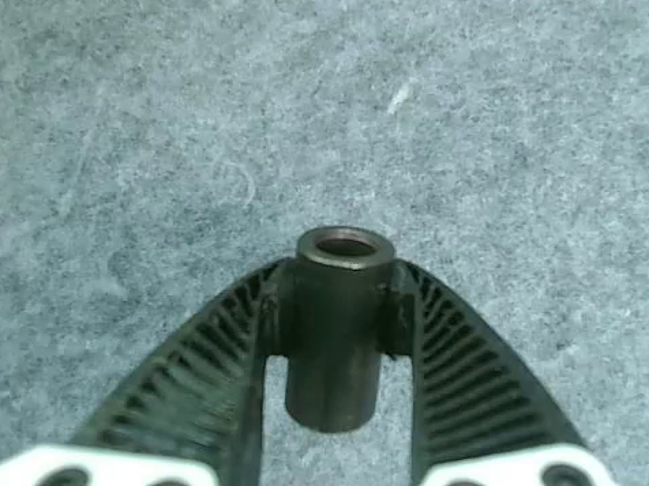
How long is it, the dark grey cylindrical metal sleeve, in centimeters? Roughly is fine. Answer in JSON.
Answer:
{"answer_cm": 4}
